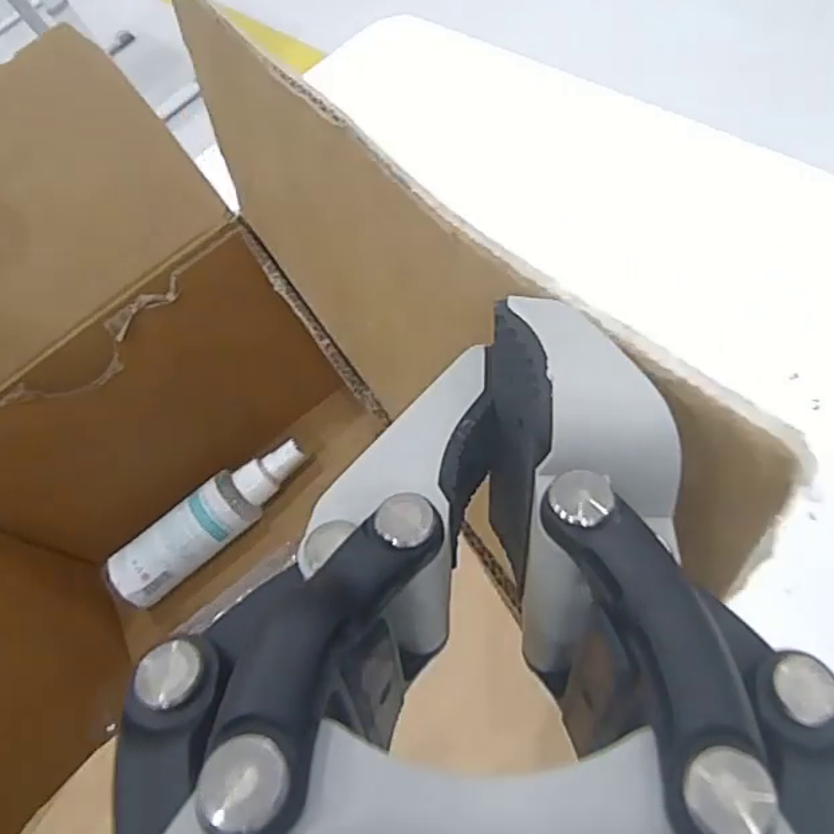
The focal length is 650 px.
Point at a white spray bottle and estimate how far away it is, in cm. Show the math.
Pixel: (203, 527)
Endpoints: (114, 595), (299, 448)
Apparent span = sqrt((299 - 114)^2 + (595 - 448)^2) = 236 px
Actual span ≈ 13.7 cm
Depth = focal length * actual span / apparent span = 650 * 13.7 / 236 = 37.7 cm
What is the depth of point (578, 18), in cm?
171.0
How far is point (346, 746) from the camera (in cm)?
6.1
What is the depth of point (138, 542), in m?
0.389
